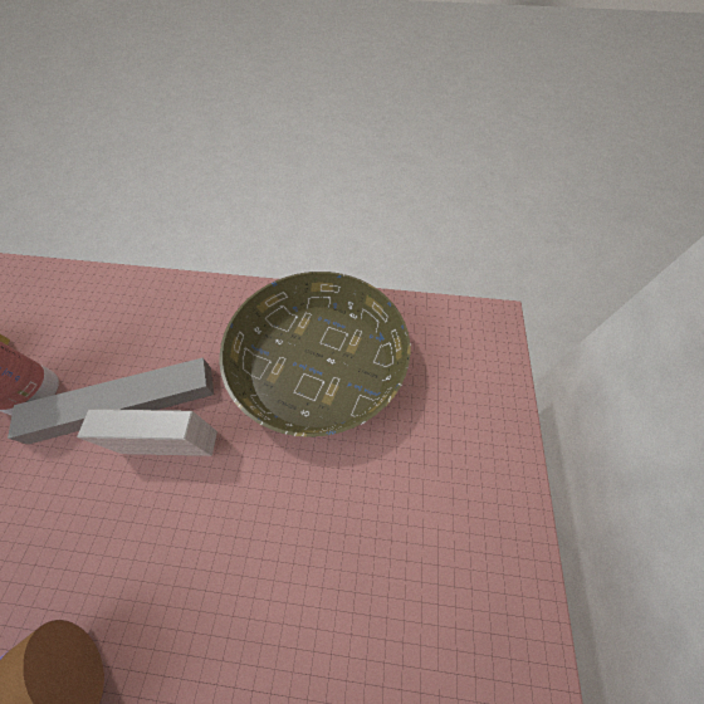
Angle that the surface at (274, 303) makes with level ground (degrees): 66
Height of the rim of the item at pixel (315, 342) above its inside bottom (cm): 3.1
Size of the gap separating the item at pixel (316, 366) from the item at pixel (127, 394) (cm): 2.1
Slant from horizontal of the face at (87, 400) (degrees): 0
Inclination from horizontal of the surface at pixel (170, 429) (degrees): 0
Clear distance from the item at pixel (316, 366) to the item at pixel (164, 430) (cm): 2.3
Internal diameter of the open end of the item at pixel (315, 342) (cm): 14.1
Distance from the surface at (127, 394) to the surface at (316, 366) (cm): 14.4
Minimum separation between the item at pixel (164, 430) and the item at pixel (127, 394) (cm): 1.0
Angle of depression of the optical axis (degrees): 61
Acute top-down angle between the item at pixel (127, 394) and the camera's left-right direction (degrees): 17
